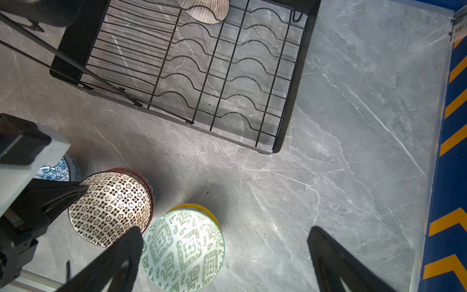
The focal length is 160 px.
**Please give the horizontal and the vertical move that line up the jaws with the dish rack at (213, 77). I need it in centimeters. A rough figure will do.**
left: 3 cm and up: 5 cm

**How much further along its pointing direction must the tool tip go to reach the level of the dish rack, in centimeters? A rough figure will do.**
approximately 30 cm

